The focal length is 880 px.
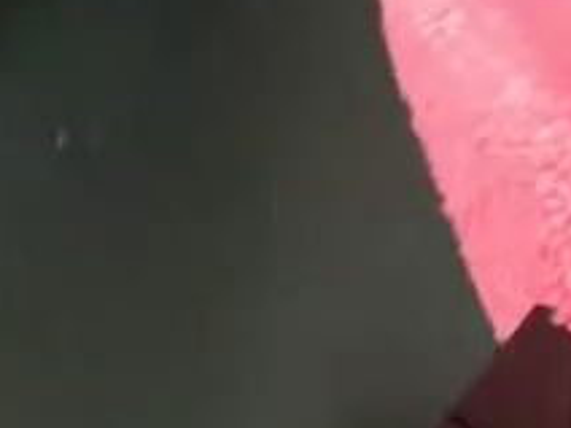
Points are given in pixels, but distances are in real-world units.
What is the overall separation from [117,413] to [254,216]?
0.040 m

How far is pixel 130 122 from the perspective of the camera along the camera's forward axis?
0.167 m

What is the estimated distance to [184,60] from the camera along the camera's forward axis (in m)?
0.165

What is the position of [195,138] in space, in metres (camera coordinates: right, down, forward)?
(-0.015, -0.013, 0.161)

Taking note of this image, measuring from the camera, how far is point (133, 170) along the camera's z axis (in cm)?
16.4

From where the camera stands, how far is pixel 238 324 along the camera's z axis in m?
0.151

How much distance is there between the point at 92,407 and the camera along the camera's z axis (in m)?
0.158

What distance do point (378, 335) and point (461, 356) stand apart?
1.4 cm

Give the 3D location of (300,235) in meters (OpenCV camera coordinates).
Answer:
(0.003, 0.004, 0.149)

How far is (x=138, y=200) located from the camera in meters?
0.163

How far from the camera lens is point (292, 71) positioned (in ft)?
0.512

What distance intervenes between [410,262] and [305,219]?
0.020m

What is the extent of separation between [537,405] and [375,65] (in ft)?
0.285

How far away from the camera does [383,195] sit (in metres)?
0.145

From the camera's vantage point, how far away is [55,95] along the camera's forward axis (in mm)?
174

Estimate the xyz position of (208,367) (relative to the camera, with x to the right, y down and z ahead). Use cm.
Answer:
(-1.2, 2.5, 15.1)

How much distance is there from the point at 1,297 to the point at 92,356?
0.071ft

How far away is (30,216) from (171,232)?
2.8 centimetres
